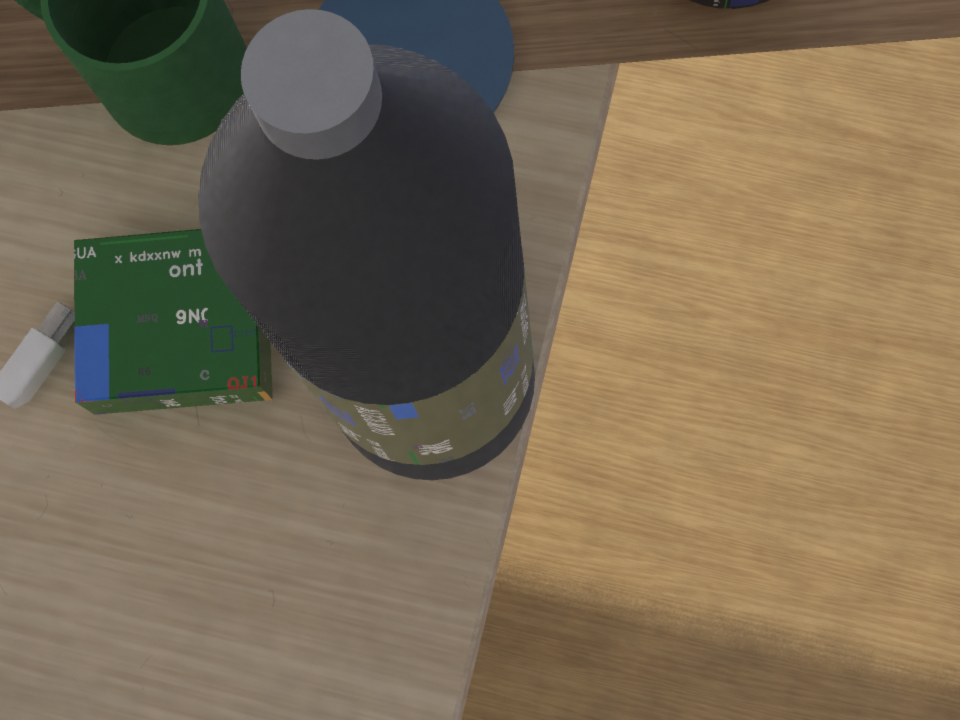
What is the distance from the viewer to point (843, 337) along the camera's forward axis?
59.10 inches

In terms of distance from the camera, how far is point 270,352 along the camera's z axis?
25.22 inches

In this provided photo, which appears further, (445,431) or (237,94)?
(237,94)

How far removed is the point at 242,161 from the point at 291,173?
0.02 m

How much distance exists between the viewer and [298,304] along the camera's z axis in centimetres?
39.1

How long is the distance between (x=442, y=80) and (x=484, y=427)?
188 millimetres

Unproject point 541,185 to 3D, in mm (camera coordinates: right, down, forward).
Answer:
(27, -77, 653)

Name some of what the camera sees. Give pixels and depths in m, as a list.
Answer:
- plug [36, 357]: 0.633 m
- box [161, 327]: 0.619 m

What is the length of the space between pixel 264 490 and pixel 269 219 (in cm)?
27.4

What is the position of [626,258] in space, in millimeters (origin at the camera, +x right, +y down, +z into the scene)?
(151, -105, 1534)

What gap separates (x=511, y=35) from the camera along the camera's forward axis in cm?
66.5

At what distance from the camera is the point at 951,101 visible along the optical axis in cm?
155.3

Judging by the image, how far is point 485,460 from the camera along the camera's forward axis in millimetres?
617

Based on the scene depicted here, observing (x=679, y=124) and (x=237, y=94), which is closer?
(x=237, y=94)

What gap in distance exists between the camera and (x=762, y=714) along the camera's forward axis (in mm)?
1420

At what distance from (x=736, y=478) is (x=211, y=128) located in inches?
36.23

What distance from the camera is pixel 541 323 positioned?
25.12 inches

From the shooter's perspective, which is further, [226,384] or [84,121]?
[84,121]
